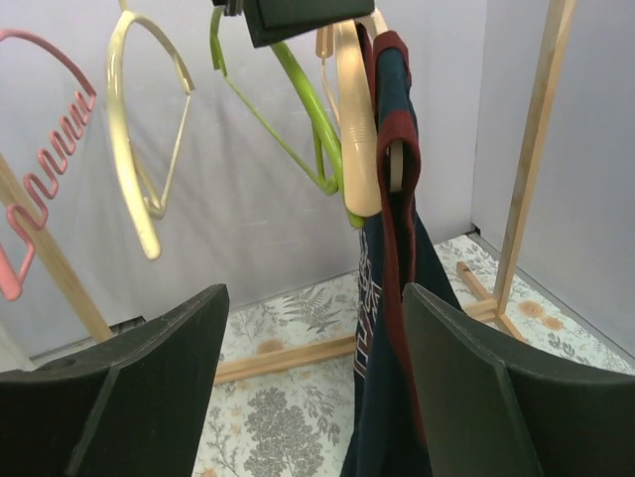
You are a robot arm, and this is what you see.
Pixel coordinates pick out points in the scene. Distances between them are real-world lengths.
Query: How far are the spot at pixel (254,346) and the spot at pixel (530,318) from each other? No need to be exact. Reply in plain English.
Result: Close to 47 cm.
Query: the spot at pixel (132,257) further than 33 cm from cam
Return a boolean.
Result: True
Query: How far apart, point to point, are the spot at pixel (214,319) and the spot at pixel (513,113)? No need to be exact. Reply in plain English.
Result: It's about 70 cm.
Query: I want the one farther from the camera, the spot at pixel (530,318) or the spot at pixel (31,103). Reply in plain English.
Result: The spot at pixel (530,318) is farther.
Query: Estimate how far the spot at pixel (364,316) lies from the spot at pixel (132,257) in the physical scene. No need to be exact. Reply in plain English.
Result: I get 48 cm.
